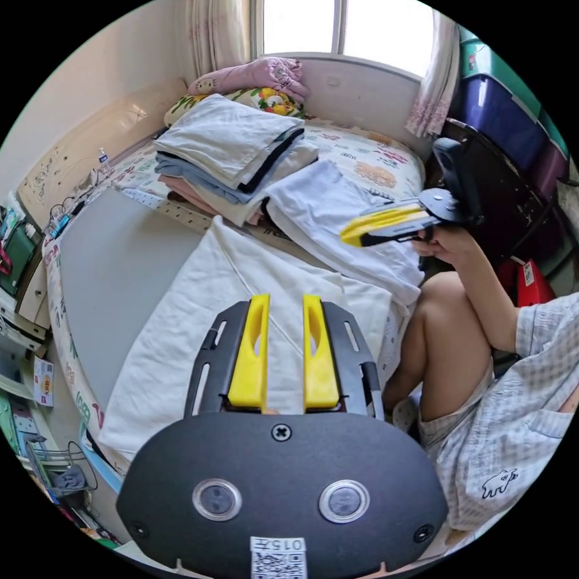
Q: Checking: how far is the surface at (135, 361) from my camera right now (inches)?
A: Around 8.4 inches
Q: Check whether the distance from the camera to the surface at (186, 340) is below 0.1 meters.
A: No
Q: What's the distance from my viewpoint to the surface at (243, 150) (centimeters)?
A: Around 29.9 centimeters
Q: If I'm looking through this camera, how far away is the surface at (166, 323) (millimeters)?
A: Around 246 millimeters
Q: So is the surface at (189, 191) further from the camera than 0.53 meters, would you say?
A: No
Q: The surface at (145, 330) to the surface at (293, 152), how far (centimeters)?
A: Around 47.5 centimeters
